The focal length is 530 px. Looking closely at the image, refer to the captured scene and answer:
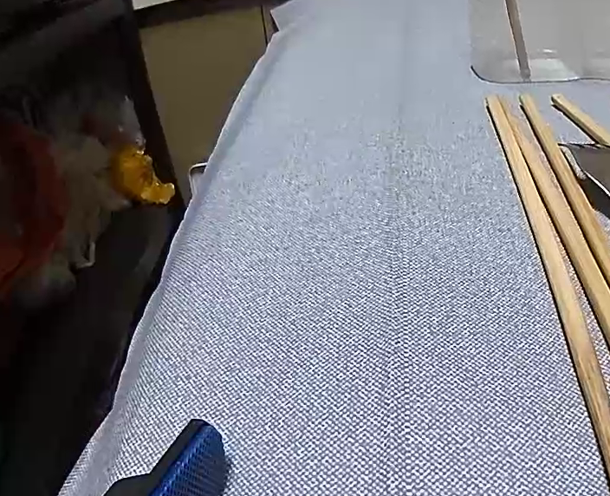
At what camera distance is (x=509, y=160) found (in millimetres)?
213

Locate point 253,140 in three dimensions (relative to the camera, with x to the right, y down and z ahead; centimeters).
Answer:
(-2.8, -5.5, 27.1)

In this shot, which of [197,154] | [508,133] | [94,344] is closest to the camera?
[508,133]

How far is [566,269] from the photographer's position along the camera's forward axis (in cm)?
15.0

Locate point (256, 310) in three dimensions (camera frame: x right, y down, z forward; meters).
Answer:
(-0.015, 0.019, 0.163)

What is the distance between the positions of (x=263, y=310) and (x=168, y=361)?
33 mm

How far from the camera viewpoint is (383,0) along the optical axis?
0.545 metres

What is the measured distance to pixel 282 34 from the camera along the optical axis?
0.495m

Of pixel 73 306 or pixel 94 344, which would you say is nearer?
pixel 94 344

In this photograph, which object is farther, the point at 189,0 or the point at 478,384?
the point at 189,0

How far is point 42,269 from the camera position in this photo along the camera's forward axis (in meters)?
0.650

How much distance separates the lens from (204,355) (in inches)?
5.90

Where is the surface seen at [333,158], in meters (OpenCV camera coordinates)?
(0.012, -0.040, 0.238)

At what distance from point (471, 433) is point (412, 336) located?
0.117ft

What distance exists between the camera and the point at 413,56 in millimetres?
356

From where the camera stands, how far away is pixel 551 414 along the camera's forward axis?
0.368ft

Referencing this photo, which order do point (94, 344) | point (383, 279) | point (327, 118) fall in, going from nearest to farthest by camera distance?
point (383, 279)
point (327, 118)
point (94, 344)

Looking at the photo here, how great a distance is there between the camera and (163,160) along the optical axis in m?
0.903

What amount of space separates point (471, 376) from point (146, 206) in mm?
860

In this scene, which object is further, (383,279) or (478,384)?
(383,279)

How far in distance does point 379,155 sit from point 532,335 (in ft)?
0.400

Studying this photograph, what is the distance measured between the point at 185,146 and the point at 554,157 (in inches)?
31.57

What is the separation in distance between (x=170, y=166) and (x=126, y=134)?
0.098m
